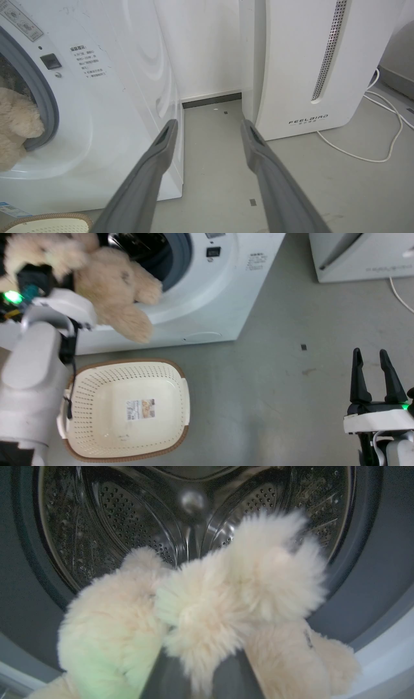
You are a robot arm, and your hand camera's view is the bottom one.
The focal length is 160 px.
Estimate depth: the surface at column 374, row 602. In m, please.
Answer:
approx. 0.140 m
What depth would a depth sensor at the camera report for the surface at column 51, row 644? In m, please.
Answer:
approx. 0.122 m
Tell me which of the surface at column 47, row 617 and the surface at column 353, row 588 sits nearer to the lens.
Answer:
the surface at column 47, row 617
